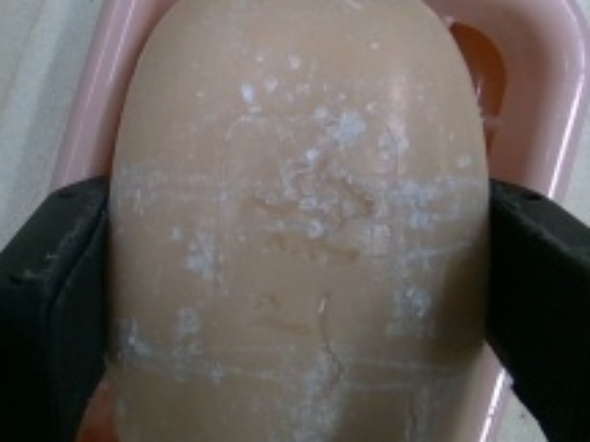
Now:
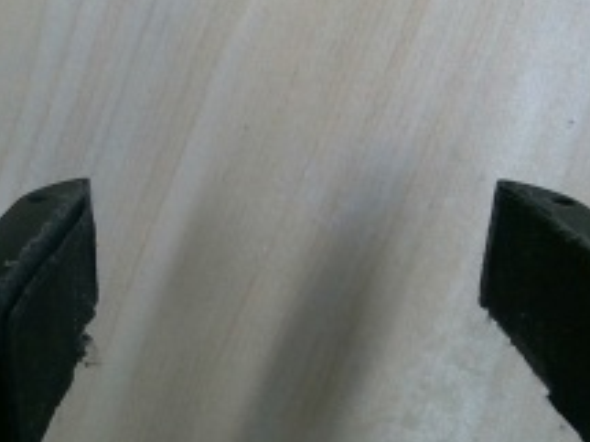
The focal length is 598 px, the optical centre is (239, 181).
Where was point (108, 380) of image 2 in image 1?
out of view
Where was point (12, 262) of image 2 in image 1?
on the gripper
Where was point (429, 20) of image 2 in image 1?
out of view
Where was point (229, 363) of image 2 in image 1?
out of view
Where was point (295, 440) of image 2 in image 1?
out of view
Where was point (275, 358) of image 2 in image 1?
out of view
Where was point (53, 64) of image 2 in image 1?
out of view
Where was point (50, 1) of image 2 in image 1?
out of view
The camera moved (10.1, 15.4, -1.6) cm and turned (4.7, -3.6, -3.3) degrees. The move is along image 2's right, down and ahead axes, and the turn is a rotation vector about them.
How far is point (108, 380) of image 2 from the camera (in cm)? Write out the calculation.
Same point in image 1: out of view, so can't triangulate
Depth ≈ 13.5 cm
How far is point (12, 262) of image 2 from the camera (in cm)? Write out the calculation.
Same point in image 1: it moves with the camera, so can't triangulate
Depth ≈ 7.1 cm
